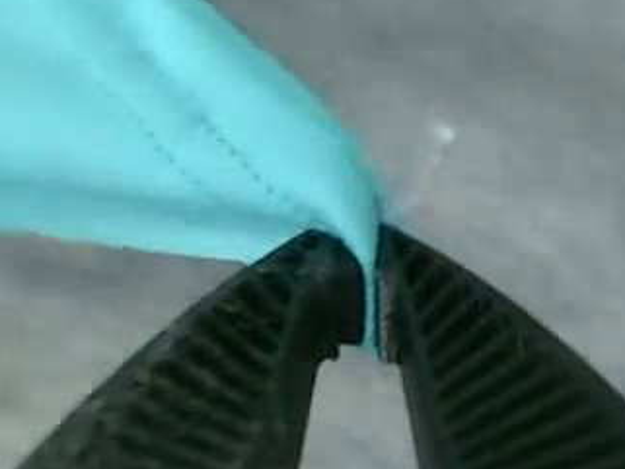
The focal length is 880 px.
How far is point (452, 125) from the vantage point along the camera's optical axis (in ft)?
0.664

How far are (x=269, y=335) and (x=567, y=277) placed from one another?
0.117 metres

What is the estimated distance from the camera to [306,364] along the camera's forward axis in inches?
4.45

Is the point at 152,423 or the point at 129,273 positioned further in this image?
the point at 129,273

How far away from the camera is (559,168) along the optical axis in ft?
0.661

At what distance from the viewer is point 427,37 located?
0.654 feet

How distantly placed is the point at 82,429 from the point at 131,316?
4.84 inches

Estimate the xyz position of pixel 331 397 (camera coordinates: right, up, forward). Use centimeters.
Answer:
(0.5, -3.8, 21.6)

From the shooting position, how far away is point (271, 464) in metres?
0.096

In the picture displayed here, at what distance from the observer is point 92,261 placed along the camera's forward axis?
0.217 meters

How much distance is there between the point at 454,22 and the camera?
19.8 cm

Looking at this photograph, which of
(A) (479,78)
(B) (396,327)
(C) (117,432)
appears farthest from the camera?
(A) (479,78)

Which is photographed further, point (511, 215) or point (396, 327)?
point (511, 215)

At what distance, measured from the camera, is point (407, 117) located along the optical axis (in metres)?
0.203

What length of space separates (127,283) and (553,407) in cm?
14.0

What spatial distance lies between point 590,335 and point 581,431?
123mm

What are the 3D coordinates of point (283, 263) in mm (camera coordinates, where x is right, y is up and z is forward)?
(-4, -4, 123)
